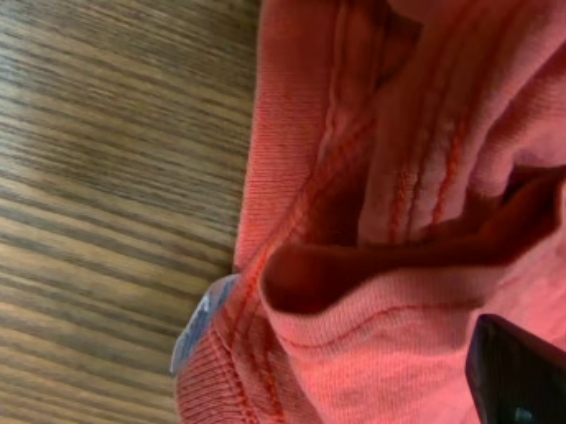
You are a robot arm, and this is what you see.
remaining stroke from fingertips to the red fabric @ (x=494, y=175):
1.7 centimetres.
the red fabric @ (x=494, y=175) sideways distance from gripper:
Right 5.3 centimetres.
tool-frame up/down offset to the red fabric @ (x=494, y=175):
Up 2.5 centimetres.
